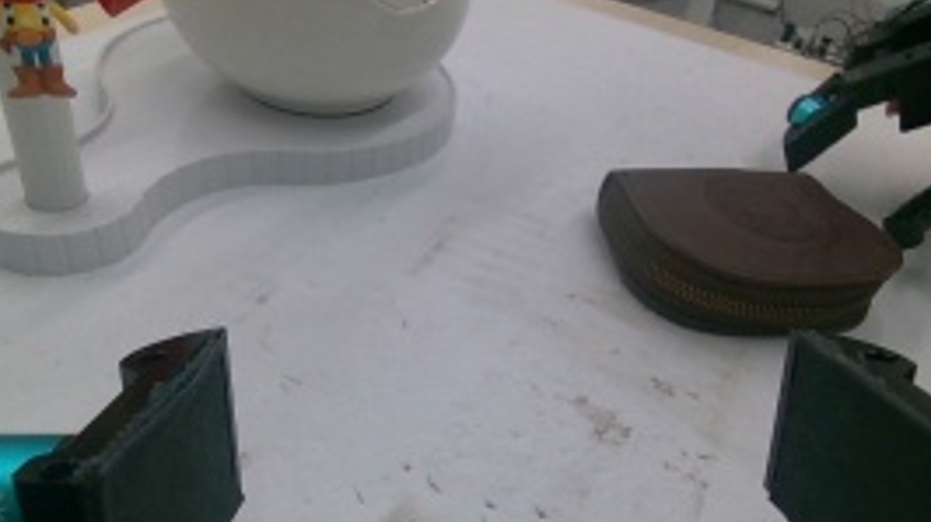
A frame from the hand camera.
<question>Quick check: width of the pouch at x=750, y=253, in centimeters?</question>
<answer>Just about 10.9cm.</answer>
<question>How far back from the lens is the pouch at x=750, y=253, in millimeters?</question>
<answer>It's 271mm away.</answer>
